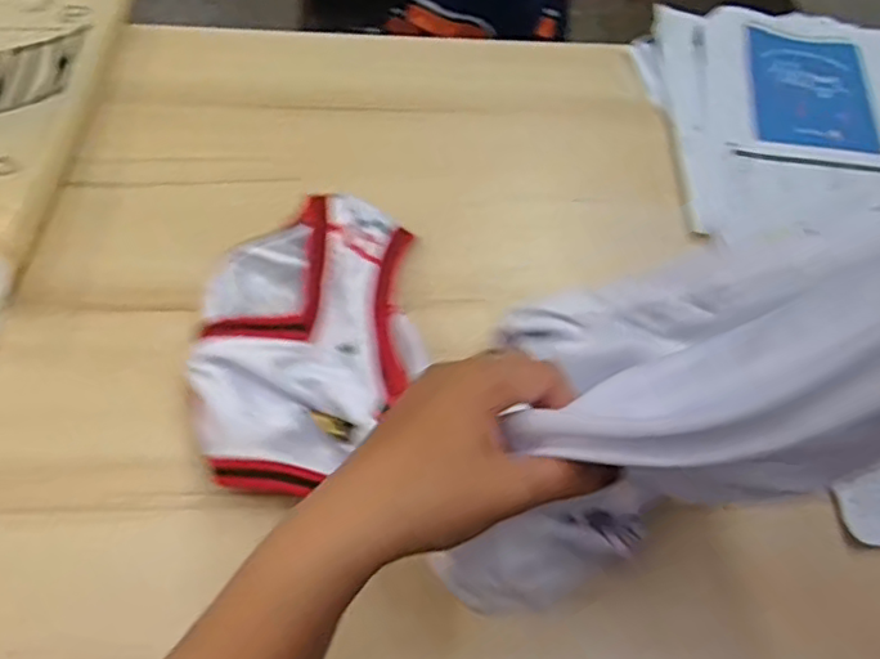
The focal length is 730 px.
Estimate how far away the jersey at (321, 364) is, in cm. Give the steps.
Edge pixels: (308, 197), (306, 495)
Actual size ~ 21.3 cm
Size in the image = sqrt((308 - 306)**2 + (495 - 197)**2) = 298 px
Distance = focal length * actual size / size in the image = 730 * 21.3 / 298 = 52.2 cm
